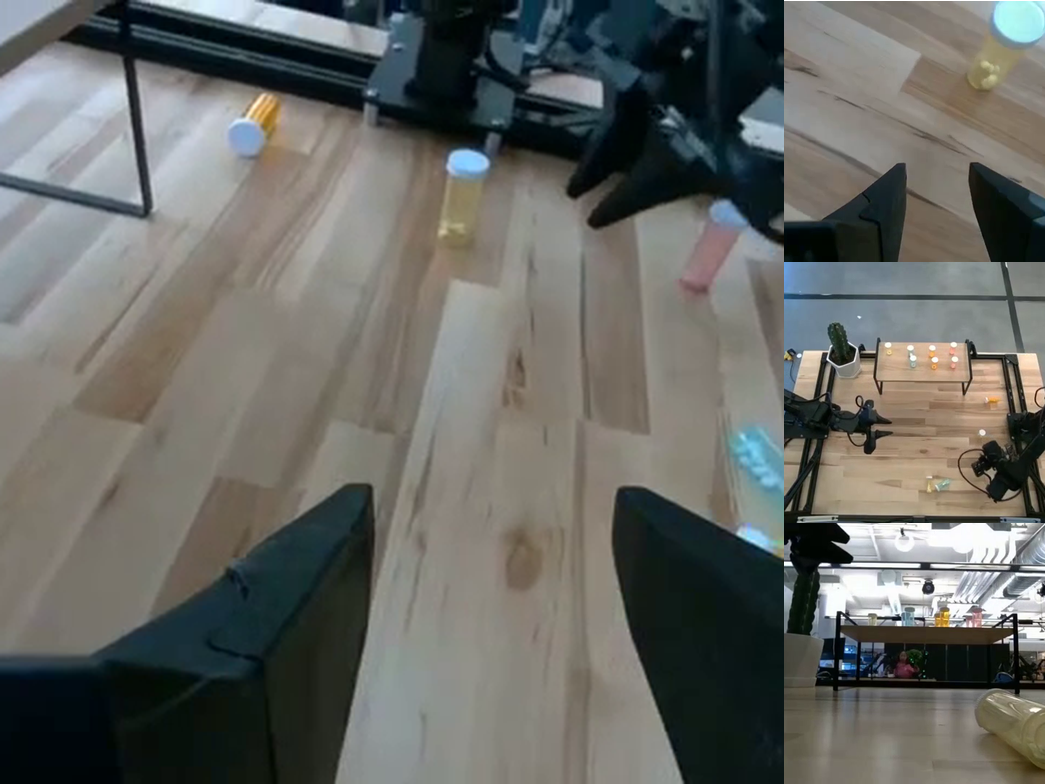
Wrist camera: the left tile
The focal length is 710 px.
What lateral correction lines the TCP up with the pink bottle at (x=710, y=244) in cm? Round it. 17 centimetres to the right.
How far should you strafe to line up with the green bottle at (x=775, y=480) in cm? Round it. 17 centimetres to the right.
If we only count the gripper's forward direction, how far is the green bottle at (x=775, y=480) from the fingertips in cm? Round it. Approx. 25 centimetres.
